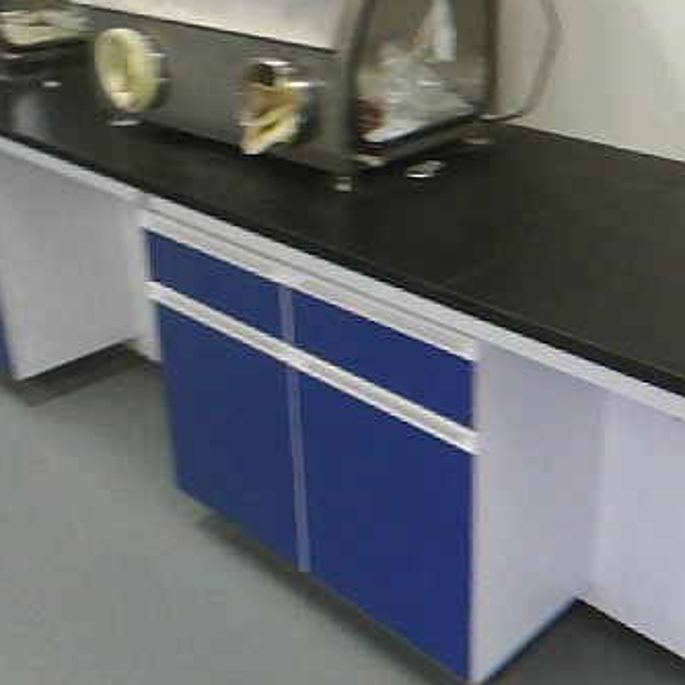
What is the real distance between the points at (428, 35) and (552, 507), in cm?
85.7
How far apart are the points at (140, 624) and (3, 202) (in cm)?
112.0
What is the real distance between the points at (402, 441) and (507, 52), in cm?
90.3
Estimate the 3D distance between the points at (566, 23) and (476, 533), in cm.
99.6
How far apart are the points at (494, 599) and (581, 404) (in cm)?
34.5
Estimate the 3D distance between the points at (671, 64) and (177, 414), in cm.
113.4
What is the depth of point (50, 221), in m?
2.474
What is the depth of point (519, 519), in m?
1.615
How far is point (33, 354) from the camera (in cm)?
259.4
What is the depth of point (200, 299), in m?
1.779
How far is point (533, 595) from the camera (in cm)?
171.6
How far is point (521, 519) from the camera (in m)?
1.619
